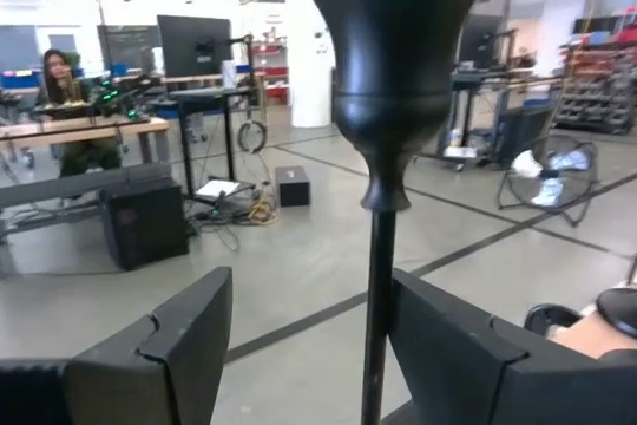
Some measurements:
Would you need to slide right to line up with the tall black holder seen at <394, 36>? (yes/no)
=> yes
